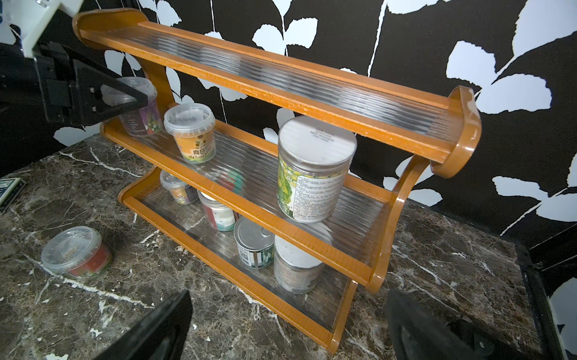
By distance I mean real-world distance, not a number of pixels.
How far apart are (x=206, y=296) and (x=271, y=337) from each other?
125 millimetres

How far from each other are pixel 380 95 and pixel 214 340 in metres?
0.381

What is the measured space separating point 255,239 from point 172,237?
17.3 cm

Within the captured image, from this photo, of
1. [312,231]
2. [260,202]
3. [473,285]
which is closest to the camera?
[312,231]

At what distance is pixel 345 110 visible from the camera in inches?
6.96

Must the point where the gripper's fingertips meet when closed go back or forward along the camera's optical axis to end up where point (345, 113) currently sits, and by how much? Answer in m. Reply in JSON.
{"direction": "forward", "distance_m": 0.077}

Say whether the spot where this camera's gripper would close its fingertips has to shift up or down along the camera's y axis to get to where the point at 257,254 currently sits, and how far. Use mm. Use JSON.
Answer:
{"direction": "down", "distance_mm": 54}

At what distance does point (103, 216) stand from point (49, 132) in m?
0.365

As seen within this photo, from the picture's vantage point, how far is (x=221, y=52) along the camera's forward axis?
0.272m

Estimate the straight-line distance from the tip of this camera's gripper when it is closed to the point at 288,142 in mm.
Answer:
146

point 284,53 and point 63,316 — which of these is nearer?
point 63,316

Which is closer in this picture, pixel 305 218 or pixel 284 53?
pixel 305 218

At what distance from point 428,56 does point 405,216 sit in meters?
0.308

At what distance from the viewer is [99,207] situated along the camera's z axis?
1.465 ft

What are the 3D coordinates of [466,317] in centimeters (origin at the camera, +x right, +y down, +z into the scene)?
(31.0, 21.1, 34.4)

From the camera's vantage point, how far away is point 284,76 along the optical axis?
22.8 centimetres

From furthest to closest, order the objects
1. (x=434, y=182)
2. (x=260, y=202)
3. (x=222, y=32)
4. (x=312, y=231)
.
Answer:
(x=222, y=32), (x=434, y=182), (x=260, y=202), (x=312, y=231)

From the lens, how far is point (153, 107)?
0.310m

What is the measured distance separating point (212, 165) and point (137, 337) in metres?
0.283

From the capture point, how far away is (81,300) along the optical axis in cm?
32.8

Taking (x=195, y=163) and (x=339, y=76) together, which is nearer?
(x=339, y=76)

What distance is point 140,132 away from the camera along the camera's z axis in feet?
1.045

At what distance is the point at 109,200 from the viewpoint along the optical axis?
45.9cm

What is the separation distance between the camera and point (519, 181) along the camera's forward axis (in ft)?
1.313

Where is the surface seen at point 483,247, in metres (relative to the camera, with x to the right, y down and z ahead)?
(0.427, 0.124, 0.435)

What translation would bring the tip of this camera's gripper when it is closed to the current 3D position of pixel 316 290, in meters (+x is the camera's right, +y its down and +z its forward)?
(0.054, 0.124, 0.263)

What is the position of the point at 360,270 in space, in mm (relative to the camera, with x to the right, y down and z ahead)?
(82, 88, 223)
